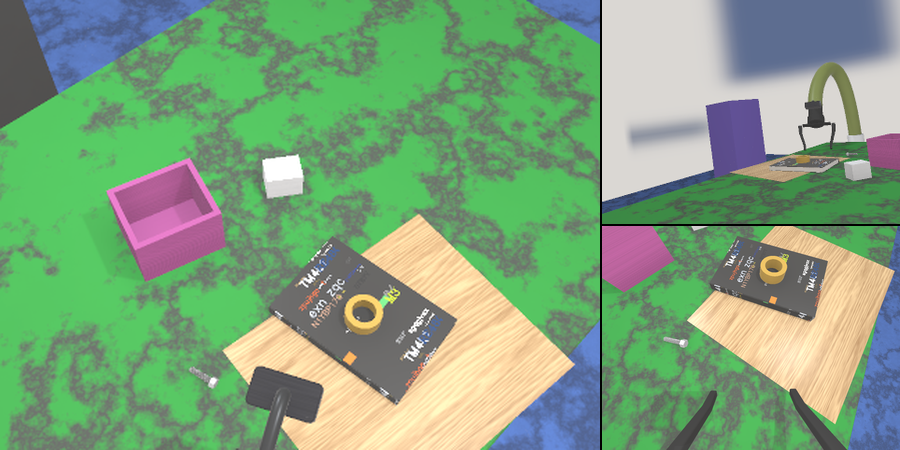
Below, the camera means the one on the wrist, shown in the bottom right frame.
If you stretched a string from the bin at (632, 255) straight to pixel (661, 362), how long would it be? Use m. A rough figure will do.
0.20 m.
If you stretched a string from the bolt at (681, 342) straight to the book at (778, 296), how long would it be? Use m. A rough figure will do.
0.19 m.
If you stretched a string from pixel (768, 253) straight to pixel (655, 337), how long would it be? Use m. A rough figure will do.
0.28 m.
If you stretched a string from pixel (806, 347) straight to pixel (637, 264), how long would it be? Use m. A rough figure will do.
0.35 m.
